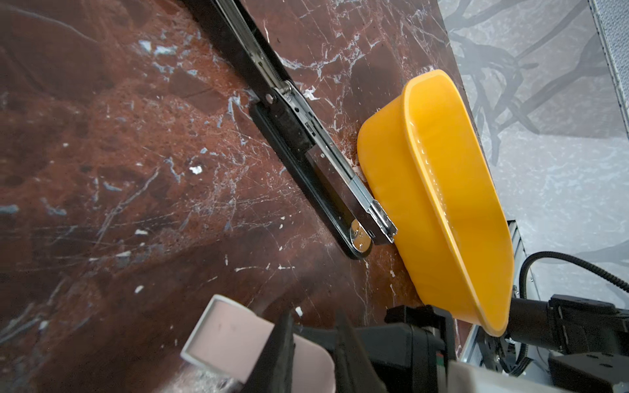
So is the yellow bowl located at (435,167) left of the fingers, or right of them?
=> Right.
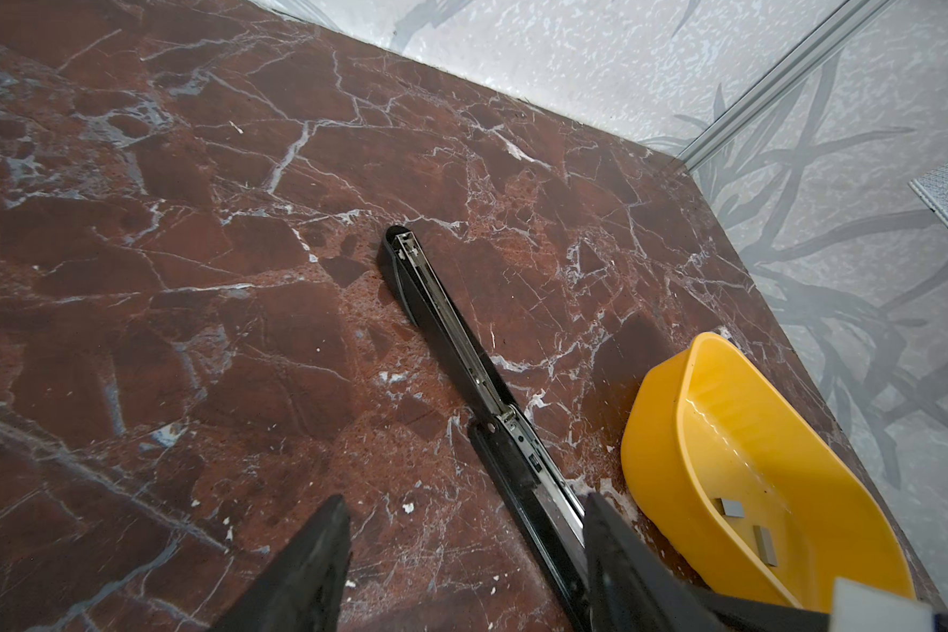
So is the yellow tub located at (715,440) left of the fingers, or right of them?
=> Right.
